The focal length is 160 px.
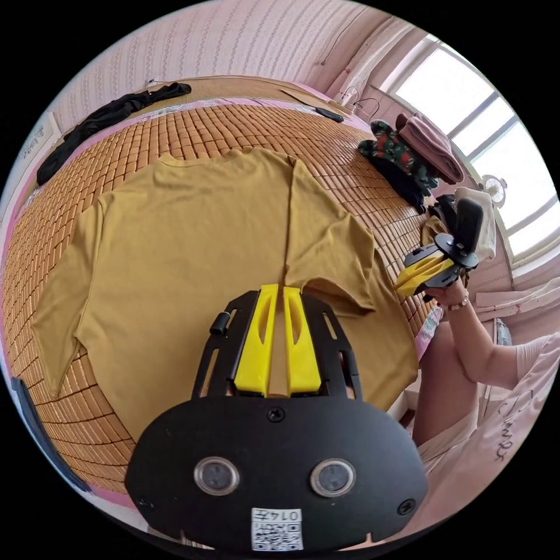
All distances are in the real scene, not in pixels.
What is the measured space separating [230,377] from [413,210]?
2.317 feet

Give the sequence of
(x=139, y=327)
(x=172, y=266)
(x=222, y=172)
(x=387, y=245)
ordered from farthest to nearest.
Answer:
(x=387, y=245) → (x=222, y=172) → (x=172, y=266) → (x=139, y=327)

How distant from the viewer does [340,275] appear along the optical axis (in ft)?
0.800

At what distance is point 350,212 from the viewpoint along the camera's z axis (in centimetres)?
31.3

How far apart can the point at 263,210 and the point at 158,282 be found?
0.588 feet

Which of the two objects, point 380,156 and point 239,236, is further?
point 380,156

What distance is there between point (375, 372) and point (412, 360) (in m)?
0.122

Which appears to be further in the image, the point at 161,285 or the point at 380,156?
the point at 380,156

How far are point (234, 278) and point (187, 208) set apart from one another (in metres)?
0.133

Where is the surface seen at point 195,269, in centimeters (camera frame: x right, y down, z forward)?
(-10.5, -1.9, 18.2)

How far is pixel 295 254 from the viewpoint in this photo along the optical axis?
0.231 m

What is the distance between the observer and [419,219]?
44.9cm

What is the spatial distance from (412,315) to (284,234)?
0.325 m

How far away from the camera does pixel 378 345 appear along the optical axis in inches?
9.27

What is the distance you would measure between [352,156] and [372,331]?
1.829 feet

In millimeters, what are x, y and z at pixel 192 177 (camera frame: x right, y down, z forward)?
(-149, -179, 213)

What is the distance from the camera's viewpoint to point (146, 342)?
0.139 metres

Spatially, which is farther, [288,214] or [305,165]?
[305,165]

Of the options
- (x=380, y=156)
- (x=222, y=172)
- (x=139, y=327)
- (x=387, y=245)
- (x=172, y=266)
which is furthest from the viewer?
(x=380, y=156)

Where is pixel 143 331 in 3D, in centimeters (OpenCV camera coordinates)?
(-15.7, 5.1, 14.1)

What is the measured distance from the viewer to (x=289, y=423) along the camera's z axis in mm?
42

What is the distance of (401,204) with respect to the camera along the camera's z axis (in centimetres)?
42.3

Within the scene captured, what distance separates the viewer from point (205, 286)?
180 millimetres
